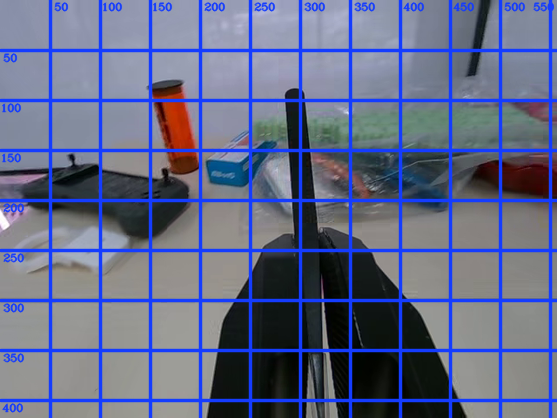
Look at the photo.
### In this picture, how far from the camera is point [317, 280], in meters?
0.089

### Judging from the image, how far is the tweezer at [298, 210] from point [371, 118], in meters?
0.312

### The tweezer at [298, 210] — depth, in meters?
0.099

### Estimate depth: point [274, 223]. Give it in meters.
0.349

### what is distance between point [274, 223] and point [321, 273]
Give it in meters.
0.260

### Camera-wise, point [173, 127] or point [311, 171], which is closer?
point [311, 171]

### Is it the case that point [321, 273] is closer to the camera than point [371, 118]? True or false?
true

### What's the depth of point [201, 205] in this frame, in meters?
0.402

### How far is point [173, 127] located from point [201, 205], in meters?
0.131

